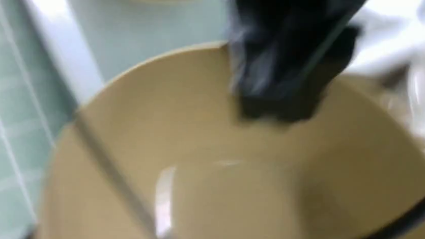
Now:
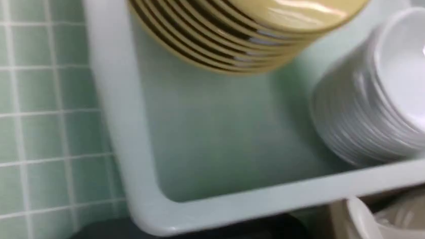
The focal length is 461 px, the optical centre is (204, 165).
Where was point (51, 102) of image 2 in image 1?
[20, 74]
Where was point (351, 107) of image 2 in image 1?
hidden
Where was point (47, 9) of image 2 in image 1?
out of view
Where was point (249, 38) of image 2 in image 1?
out of view
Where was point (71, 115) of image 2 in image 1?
[41, 82]
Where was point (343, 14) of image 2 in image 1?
out of view
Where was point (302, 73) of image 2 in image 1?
out of view
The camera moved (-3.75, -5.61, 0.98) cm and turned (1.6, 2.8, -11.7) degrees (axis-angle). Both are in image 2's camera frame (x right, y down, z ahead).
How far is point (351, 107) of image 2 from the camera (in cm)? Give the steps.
Same point in image 1: hidden, so can't triangulate
Depth ≈ 45.1 cm
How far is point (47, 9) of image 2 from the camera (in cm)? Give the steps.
Same point in image 1: out of view, so can't triangulate
Depth ≈ 48.2 cm
